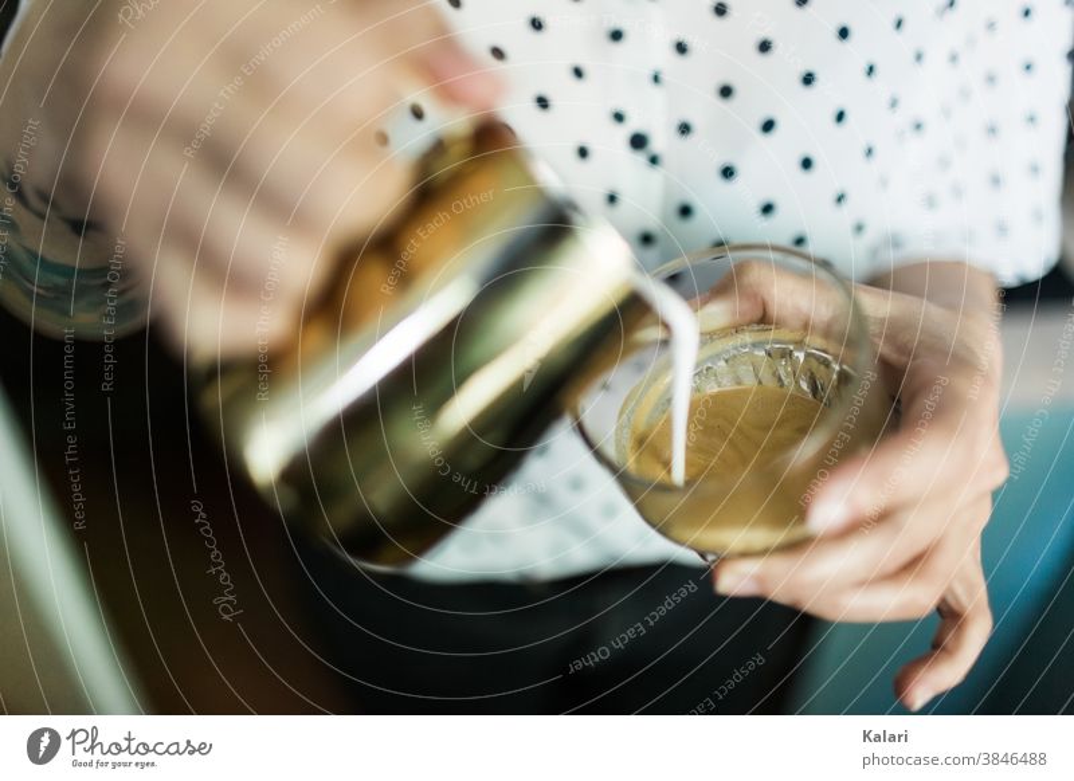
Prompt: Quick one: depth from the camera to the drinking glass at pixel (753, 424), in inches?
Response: From the viewpoint of this photo, the drinking glass at pixel (753, 424) is 12 inches away.

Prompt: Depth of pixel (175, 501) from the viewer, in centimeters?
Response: The z-distance from the camera to pixel (175, 501) is 34 centimeters.

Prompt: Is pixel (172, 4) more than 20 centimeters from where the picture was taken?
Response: Yes.

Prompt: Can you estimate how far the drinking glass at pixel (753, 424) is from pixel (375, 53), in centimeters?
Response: The vector from pixel (375, 53) to the drinking glass at pixel (753, 424) has a length of 15 centimeters.

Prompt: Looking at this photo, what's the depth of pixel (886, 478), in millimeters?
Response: The camera is separated from pixel (886, 478) by 342 millimeters.

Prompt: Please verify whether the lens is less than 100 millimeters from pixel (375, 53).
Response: No.

